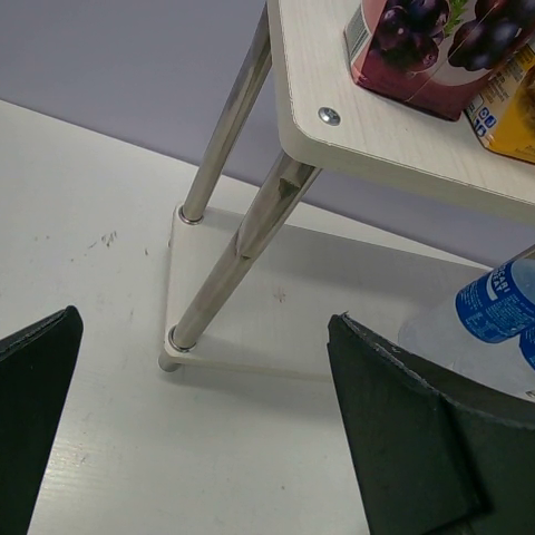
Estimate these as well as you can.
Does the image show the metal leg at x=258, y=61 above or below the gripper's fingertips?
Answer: above
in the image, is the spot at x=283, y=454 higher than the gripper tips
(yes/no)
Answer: no
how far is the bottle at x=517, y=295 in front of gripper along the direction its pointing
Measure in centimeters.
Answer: 15.4
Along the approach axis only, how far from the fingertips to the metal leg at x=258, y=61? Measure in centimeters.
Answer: 27.0
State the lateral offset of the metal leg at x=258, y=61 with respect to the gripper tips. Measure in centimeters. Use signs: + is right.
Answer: +3.3
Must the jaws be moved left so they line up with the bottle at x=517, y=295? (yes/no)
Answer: no
